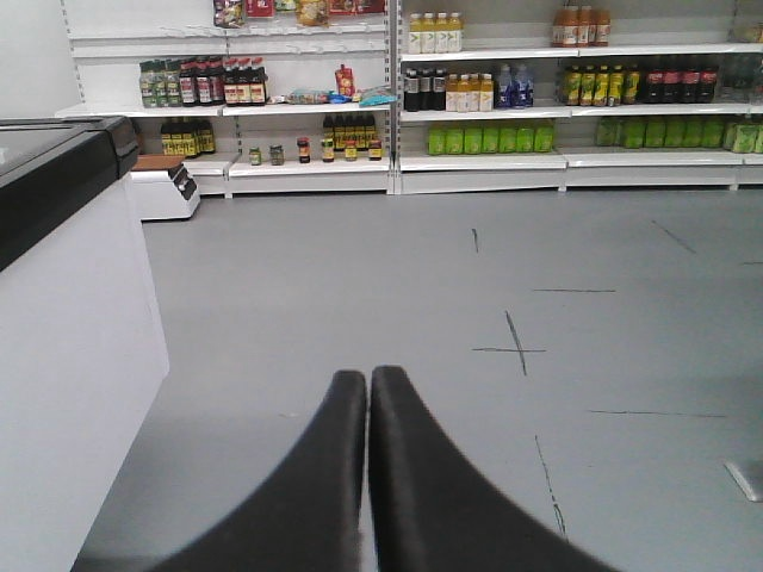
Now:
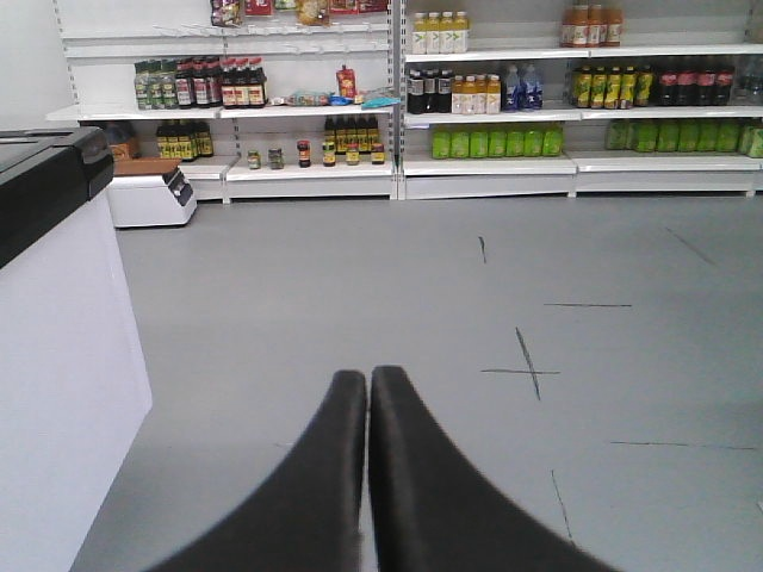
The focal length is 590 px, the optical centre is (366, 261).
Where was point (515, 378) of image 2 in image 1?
[503, 355]
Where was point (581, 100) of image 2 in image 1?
[571, 98]
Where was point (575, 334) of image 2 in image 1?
[561, 316]
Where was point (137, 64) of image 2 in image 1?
[142, 64]
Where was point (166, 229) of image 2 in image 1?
[171, 222]
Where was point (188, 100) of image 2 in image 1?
[192, 98]
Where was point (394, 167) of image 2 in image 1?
[390, 163]
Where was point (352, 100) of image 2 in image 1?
[350, 98]
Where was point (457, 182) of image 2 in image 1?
[451, 177]
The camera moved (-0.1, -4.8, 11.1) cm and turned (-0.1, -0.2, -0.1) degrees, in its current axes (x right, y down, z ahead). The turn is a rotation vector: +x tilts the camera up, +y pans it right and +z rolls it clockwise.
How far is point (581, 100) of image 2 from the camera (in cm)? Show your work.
Match in image 1: (571, 98)
Lens distortion: small
With the camera's turn undone = (571, 98) rotated by (0.1, 0.2, 0.1) degrees = (574, 97)
Disparity in x = 574 − 581 = -7 px, too small to triangulate
Estimated depth ≈ 313.2 cm
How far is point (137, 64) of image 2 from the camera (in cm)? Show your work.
Match in image 1: (142, 64)
Lens distortion: small
With the camera's turn undone = (142, 64) rotated by (0.1, 0.2, 0.1) degrees = (145, 63)
Disparity in x = 145 − 137 = 8 px, too small to triangulate
Estimated depth ≈ 320.8 cm
